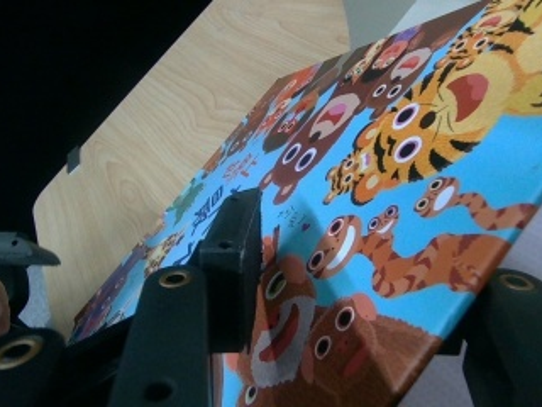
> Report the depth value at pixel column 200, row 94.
0.388 m, roughly.
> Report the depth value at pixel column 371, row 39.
0.264 m, roughly.
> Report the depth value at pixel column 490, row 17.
0.098 m, roughly.
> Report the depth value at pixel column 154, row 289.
0.071 m, roughly.
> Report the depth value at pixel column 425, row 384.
0.154 m, roughly.
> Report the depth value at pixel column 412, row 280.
0.065 m, roughly.
